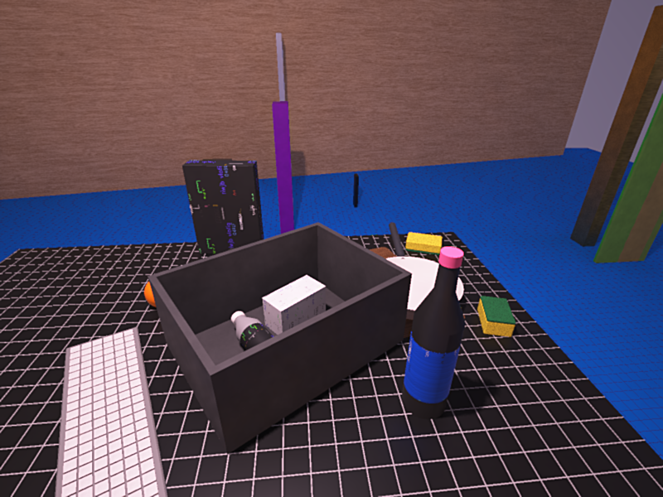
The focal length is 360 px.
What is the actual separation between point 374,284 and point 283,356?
0.966ft

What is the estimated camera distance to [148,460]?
0.520m

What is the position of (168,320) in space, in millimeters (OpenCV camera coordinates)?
(-284, 126, 622)

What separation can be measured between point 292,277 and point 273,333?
162mm

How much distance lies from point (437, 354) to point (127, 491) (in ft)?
1.542

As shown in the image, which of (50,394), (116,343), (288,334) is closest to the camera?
(288,334)

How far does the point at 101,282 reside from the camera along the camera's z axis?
952mm

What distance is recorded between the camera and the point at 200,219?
1.036 m

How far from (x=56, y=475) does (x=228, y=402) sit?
26.4 centimetres

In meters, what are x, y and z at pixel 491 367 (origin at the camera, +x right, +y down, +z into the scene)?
(0.315, 0.234, 0.701)

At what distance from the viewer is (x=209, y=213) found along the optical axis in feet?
3.365

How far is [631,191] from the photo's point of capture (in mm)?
2223

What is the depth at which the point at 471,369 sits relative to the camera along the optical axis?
2.287 feet

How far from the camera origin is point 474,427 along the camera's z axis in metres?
0.588

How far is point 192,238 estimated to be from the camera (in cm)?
276.5

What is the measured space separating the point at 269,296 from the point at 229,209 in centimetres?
36.8

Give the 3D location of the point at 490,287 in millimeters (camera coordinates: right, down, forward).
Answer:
(418, 104, 941)

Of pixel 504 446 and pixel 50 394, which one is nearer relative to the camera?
pixel 504 446

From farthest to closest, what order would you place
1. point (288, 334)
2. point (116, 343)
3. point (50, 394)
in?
point (116, 343) > point (50, 394) > point (288, 334)

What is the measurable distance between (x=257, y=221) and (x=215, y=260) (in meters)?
0.321

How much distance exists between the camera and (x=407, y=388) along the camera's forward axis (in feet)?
1.970

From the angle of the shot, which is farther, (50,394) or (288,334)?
(50,394)

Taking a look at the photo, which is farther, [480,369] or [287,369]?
[480,369]
